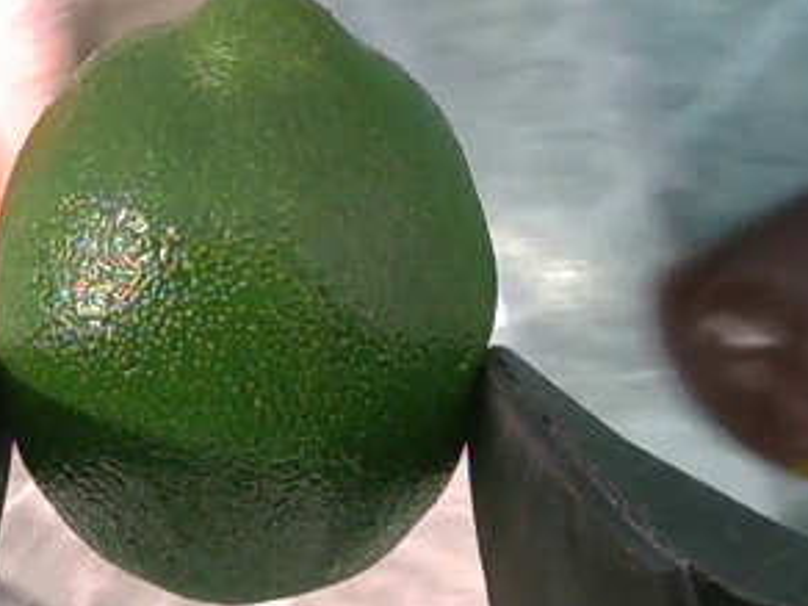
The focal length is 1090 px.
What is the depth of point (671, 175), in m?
0.28
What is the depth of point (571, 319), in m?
0.30
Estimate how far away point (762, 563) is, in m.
0.08
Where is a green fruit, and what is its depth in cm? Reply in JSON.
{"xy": [244, 267], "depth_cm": 11.5}
